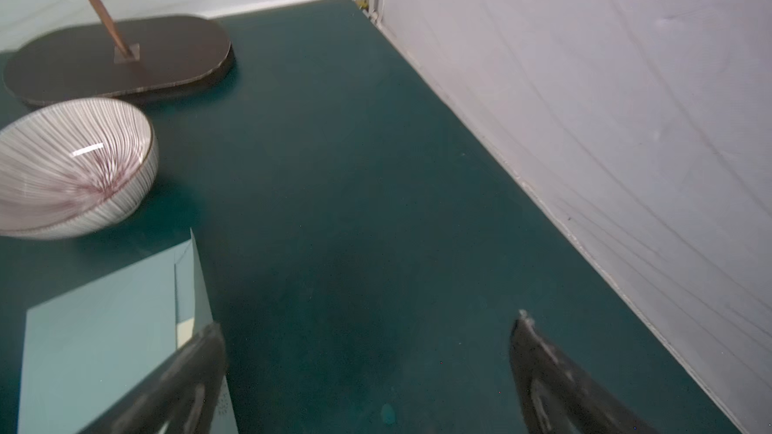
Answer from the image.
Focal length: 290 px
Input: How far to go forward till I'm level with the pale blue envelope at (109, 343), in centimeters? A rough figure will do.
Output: About 7 cm along the axis.
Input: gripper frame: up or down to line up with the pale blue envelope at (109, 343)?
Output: It's down.
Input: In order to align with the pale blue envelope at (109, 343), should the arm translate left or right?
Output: I'm going with left.
